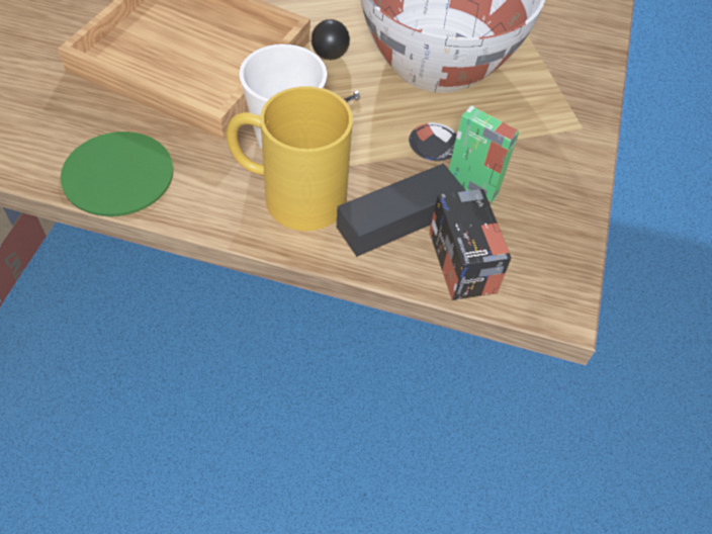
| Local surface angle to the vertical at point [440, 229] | 0 degrees |
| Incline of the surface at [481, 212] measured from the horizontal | 0 degrees |
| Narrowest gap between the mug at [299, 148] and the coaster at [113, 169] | 7 centimeters |
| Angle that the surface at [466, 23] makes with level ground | 56 degrees |
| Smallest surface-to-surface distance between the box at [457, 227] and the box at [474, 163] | 3 centimeters |
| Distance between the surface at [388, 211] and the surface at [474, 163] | 10 centimeters |
